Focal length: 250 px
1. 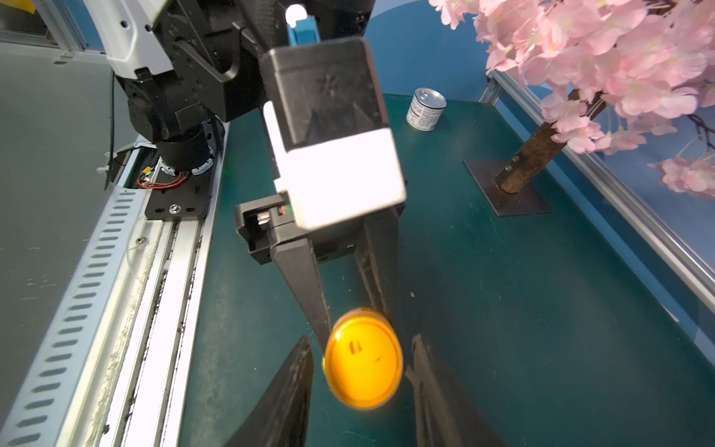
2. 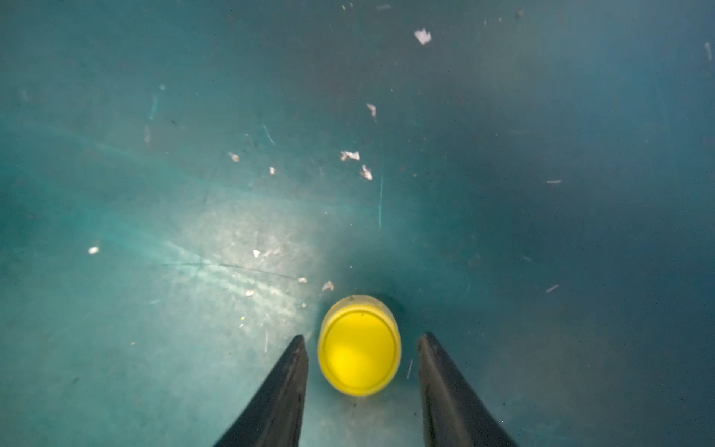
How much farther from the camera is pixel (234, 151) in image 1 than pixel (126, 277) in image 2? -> 33.3cm
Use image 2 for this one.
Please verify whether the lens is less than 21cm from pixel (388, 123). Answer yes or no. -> yes
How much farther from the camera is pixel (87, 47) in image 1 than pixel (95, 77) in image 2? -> 40.5cm
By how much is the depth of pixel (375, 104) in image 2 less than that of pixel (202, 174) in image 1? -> 27.6cm
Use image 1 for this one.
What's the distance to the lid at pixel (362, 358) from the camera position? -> about 10.2cm
